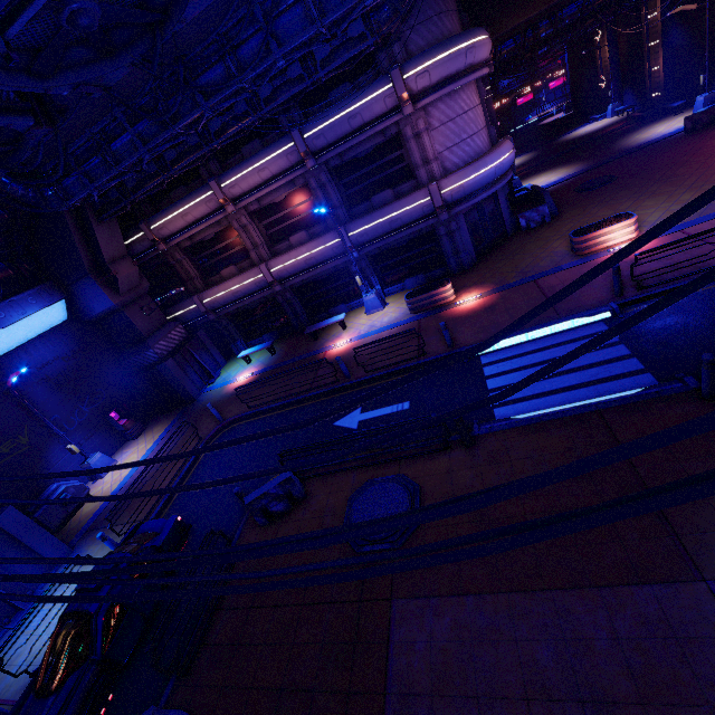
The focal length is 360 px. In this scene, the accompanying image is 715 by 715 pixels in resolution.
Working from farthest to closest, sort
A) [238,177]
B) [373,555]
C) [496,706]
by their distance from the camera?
1. [238,177]
2. [496,706]
3. [373,555]

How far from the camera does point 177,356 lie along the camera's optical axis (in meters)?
20.6

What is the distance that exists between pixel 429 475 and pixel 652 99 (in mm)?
37584

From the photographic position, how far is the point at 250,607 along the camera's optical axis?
8.20 m

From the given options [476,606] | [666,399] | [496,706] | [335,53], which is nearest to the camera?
[496,706]

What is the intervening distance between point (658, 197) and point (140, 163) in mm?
21190

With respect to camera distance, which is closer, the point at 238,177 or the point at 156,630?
the point at 156,630

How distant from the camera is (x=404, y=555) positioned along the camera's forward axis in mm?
1734

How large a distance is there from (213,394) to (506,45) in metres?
28.4

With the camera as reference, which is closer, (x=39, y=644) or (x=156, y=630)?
(x=156, y=630)

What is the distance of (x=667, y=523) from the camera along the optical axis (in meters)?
6.04

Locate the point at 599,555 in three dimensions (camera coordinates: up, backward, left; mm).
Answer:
(-3376, -6086, -4118)

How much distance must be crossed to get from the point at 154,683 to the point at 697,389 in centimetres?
1357

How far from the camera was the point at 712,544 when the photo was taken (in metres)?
5.56

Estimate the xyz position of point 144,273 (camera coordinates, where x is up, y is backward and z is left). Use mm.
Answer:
(5349, -22672, 13497)

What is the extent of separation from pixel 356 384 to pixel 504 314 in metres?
6.34

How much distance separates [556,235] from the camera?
57.4 feet

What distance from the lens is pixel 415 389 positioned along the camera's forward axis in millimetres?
12617

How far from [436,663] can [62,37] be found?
13.8 m

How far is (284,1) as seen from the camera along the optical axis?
29.3 feet

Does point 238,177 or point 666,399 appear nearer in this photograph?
point 666,399

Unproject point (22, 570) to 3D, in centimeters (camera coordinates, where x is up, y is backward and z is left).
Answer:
(-721, -1212, 1134)

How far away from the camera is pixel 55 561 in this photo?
242 cm
